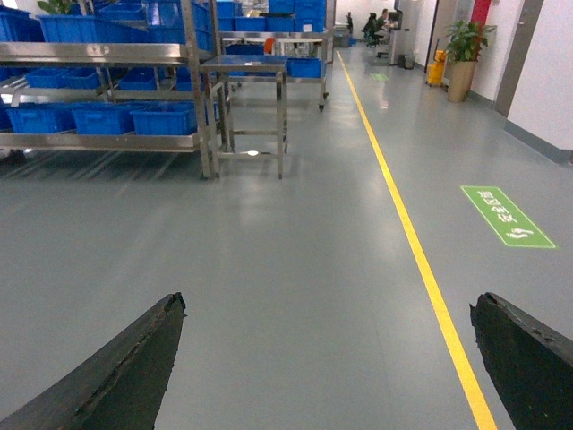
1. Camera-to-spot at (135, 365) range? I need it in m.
About 0.07 metres
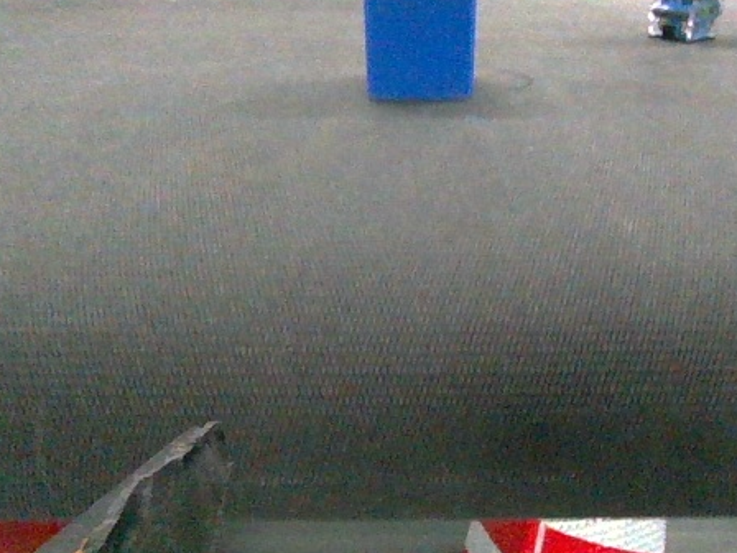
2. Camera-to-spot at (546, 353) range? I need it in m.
About 0.15 metres
